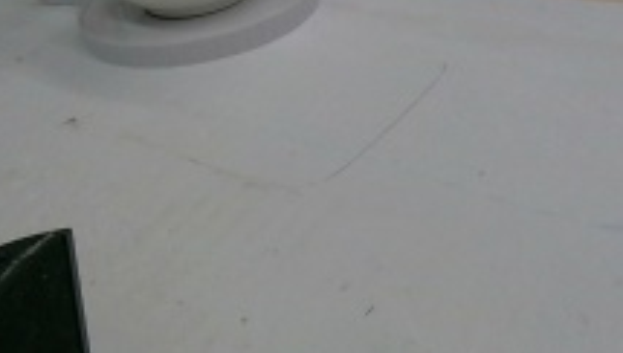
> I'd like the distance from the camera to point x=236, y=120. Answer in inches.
13.1 in.
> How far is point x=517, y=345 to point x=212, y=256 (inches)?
~4.7 in
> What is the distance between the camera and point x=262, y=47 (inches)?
About 15.7 in from the camera.
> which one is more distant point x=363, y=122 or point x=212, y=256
Point x=363, y=122.
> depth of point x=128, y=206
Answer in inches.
About 11.2 in.
